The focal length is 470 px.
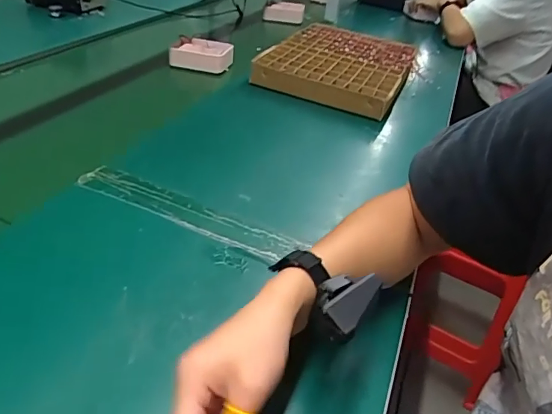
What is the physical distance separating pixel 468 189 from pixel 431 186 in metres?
0.03

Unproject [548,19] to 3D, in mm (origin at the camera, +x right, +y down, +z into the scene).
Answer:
(801, -551, 1383)

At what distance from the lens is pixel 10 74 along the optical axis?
0.92 meters

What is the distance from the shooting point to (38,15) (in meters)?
1.21

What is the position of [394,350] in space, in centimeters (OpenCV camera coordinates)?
(11.9, 14.4, 47.2)

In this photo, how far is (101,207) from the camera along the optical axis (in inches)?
22.96

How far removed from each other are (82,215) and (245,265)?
21.0 centimetres

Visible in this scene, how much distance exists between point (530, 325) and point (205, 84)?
837 mm

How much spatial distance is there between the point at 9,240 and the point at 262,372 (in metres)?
0.34

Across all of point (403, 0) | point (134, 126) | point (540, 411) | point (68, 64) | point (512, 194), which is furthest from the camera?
point (403, 0)

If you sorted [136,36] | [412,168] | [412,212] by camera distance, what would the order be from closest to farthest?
[412,168]
[412,212]
[136,36]

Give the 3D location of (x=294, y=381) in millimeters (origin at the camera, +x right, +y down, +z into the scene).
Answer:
(16, 155, 418)

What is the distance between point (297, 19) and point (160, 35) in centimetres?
41.7

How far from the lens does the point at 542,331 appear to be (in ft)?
0.99

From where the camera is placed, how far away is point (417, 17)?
5.280 ft

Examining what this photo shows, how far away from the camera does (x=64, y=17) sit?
120.7 cm

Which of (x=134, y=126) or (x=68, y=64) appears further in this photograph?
(x=68, y=64)

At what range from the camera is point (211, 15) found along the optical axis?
1.42 meters

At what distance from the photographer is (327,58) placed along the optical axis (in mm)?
1028

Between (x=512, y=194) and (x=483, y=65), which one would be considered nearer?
(x=512, y=194)

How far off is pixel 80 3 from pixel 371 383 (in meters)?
1.24

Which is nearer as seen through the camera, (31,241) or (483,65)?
(31,241)

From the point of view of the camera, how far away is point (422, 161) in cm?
41.8
